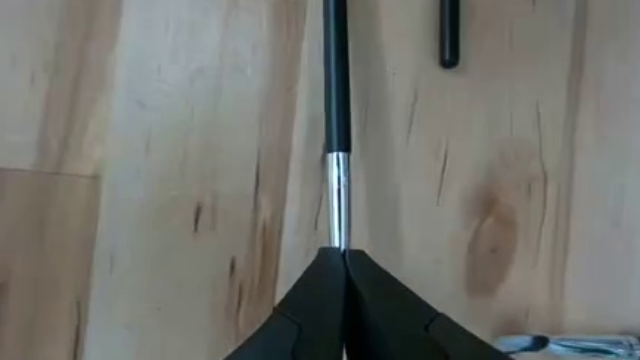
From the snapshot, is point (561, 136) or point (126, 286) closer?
point (126, 286)

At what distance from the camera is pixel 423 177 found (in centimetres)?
13.6

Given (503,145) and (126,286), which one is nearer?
(126,286)

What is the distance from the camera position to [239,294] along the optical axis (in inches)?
4.65

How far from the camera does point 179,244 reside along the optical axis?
113mm

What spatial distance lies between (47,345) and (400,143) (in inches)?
3.94

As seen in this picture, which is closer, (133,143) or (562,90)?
(133,143)

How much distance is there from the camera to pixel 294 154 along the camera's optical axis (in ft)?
0.403

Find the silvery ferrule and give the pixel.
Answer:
(335, 204)

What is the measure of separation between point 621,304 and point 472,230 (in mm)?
66

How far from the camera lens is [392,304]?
0.078 meters

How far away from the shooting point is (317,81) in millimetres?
125

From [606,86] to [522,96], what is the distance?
35mm

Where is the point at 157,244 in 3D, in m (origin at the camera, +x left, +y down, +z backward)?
(0.039, 0.015, -0.111)

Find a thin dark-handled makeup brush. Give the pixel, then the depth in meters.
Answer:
(332,87), 0.117 meters

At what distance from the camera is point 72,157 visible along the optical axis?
10.5 centimetres

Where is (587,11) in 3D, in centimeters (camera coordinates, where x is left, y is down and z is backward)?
(-8.6, -5.4, -15.6)

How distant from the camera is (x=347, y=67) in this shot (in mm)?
120

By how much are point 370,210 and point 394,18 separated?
5.3 cm
